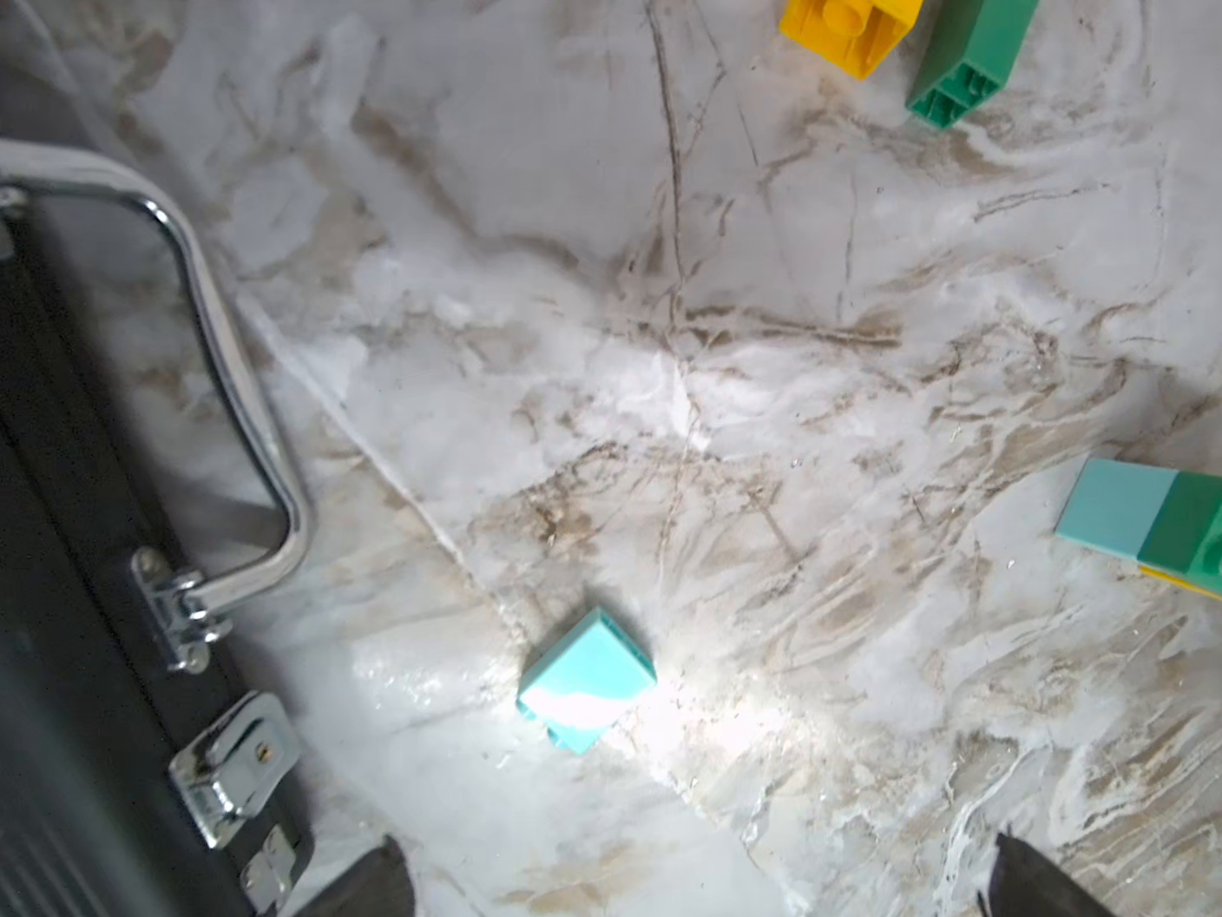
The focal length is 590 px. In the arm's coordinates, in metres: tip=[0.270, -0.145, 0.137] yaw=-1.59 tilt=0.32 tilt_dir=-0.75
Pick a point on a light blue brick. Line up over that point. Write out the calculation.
Light blue brick: at (588, 676)
Spot straight below the gripper: (625, 605)
Gap right in the image ≈ -0.016 m
Gap up in the image ≈ -0.018 m
Image right, in the arm's axes = (cos(yaw), sin(yaw)) = (cos(-1.59), sin(-1.59)) = (-0.019, -1.000)
Image up, in the arm's axes = (-sin(yaw), cos(yaw)) = (1.000, -0.019)
Move = gap right * image right + gap up * image up = -0.016 * (-0.019, -1.000) + (-0.018) * (1.000, -0.019) = (-0.018, 0.016) m
Target = tip + move = (0.270, -0.145) + (-0.018, 0.016) = (0.252, -0.129) m
Length of the move = sqrt((-0.018)^2 + 0.016^2) = 0.024 m
Already lined up (within 0.02 m)? 0.024 >= 0.02, so no
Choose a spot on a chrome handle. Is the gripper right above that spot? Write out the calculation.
Chrome handle: at (236, 379)
Spot straight below the gripper: (625, 605)
Gap right in the image ≈ -0.114 m
Gap up in the image ≈ 0.076 m
Image right, in the arm's axes = (cos(yaw), sin(yaw)) = (cos(-1.59), sin(-1.59)) = (-0.019, -1.000)
Image up, in the arm's axes = (-sin(yaw), cos(yaw)) = (1.000, -0.019)
Move = gap right * image right + gap up * image up = -0.114 * (-0.019, -1.000) + 0.076 * (1.000, -0.019) = (0.078, 0.113) m
Target = tip + move = (0.270, -0.145) + (0.078, 0.113) = (0.348, -0.032) m
Length of the move = sqrt(0.078^2 + 0.113^2) = 0.137 m
Lined up (within 0.02 m)? 0.137 >= 0.02, so no
